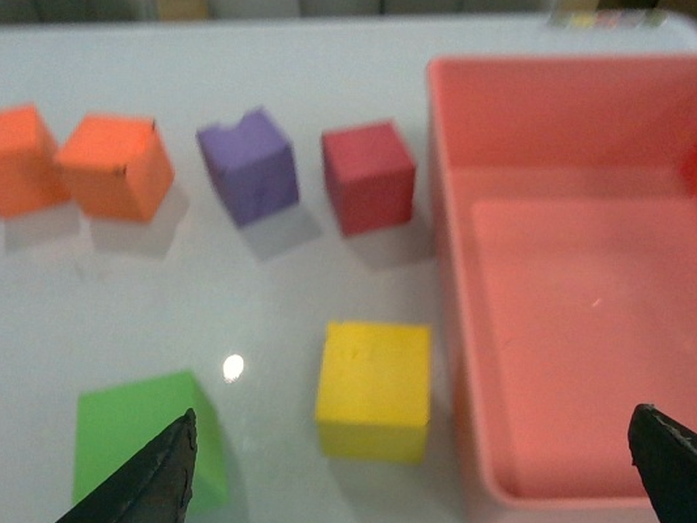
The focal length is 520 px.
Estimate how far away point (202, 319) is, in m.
0.387
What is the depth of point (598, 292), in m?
0.386
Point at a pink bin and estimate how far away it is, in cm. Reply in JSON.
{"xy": [599, 182], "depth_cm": 44.9}
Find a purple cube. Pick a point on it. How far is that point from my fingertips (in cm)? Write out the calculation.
Where the fingertips would meet: at (389, 422), depth ≈ 10.0 cm
Purple cube: at (250, 162), depth ≈ 39.1 cm
Ahead = object depth - fingertip depth = 39.1 - 10.0 = 29.1 cm
Right of the fingertips ≈ -8.2 cm
Down from the fingertips ≈ -13.0 cm
Straight-line distance = sqrt(ahead^2 + right^2 + down^2) = sqrt(29.1^2 + (-8.2)^2 + (-13.0)^2) = 32.9 cm
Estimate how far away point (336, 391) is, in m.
0.278
